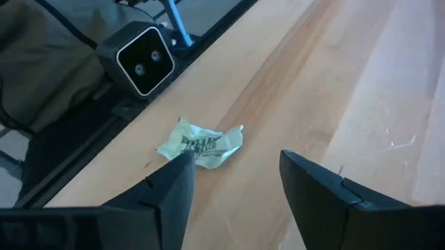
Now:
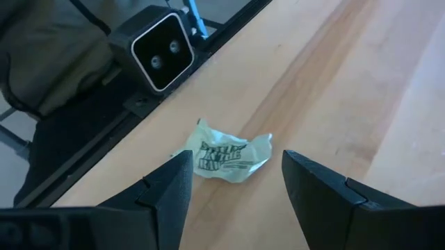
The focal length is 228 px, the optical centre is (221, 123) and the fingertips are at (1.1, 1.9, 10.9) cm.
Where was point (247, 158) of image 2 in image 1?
[222, 147]
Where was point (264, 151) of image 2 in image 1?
[236, 140]
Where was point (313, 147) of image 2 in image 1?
[280, 135]
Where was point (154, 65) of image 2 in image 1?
[138, 72]
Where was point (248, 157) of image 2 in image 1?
[222, 146]
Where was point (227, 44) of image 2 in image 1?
[204, 53]
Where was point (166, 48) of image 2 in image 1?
[148, 57]
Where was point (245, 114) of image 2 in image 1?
[221, 111]
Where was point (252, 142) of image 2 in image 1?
[226, 133]
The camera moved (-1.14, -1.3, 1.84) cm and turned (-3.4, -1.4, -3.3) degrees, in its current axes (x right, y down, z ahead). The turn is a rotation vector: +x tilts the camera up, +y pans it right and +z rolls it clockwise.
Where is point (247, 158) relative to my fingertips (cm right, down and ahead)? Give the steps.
In image 1: (222, 147)
Lens distortion: small
Corrected for the turn = (222, 147) rotated by (3.4, 1.4, 3.3) degrees = (227, 134)
Shift in y = 134 - 158 = -24 px
Pixels from centre = 134 - 123 = 11 px
Depth = (focal length * move down - pixels from centre * move ahead) / shift = (228 * (-1.3) - 11 * 1.84) / (-24) = (-296.4 - 20.24) / (-24) = -316.64 / (-24) = 13.2 cm
Right of the camera = (x - centre x) * depth / focal length = (247 - 221) * 13.2 / 228 = 1.5 cm
Down from the camera = (y - centre y) * depth / focal length = (158 - 123) * 13.2 / 228 = 2.0 cm
Offset = (right, down, depth) - fingertips = (1.5, 2.0, 13.2) - (1.1, 1.9, 10.9) = (0.4, 0.1, 2.3) cm
Between the fingers? no
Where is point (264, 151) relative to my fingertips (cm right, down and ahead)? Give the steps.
In image 1: (236, 140)
Lens distortion: small
Corrected for the turn = (236, 140) rotated by (3.4, 1.4, 3.3) degrees = (241, 127)
Shift in y = 127 - 151 = -24 px
Pixels from centre = 127 - 123 = 4 px
Depth = (focal length * move down - pixels from centre * move ahead) / shift = (228 * (-1.3) - 4 * 1.84) / (-24) = (-296.4 - 7.36) / (-24) = -303.76 / (-24) = 12.7 cm
Right of the camera = (x - centre x) * depth / focal length = (264 - 221) * 12.7 / 228 = 2.4 cm
Down from the camera = (y - centre y) * depth / focal length = (151 - 123) * 12.7 / 228 = 1.6 cm
Offset = (right, down, depth) - fingertips = (2.4, 1.6, 12.7) - (1.1, 1.9, 10.9) = (1.3, -0.3, 1.8) cm
Between the fingers? no
